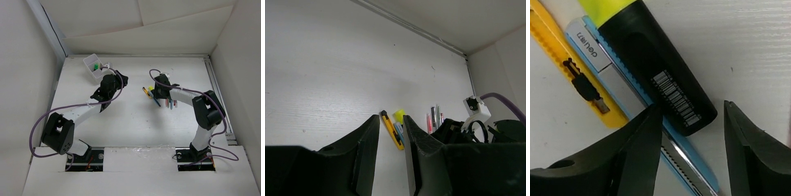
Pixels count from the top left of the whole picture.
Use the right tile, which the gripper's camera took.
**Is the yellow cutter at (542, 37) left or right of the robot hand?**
Left.

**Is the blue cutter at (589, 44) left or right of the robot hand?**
Left.

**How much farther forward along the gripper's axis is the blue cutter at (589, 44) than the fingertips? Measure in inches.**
Roughly 1.1 inches.

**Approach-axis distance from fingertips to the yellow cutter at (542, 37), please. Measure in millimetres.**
Roughly 34 millimetres.

